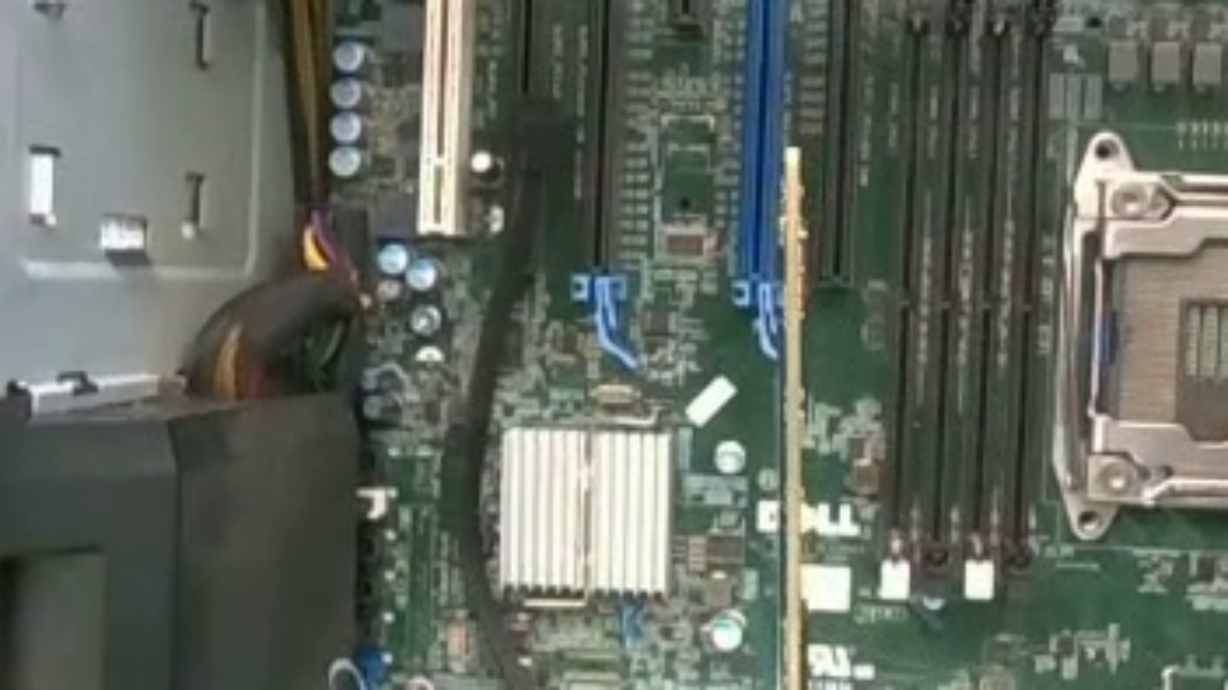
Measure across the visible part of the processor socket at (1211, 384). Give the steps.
Real span ≈ 8.3 cm
Edge pixels: (1207, 506), (1218, 177)
Span in the image = √((1218 − 1207)² + (506 − 177)²) = 329 px
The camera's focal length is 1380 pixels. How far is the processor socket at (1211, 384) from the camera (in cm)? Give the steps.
Depth = focal length × real span / span in the image = 1380 × 8.3 / 329 = 34.8 cm
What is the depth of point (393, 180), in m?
0.365
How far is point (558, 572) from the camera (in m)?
0.358
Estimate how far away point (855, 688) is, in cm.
36.0
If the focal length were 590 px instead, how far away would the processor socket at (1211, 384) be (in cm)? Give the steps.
Depth = focal length × real span / span in the image = 590 × 8.3 / 329 = 14.9 cm
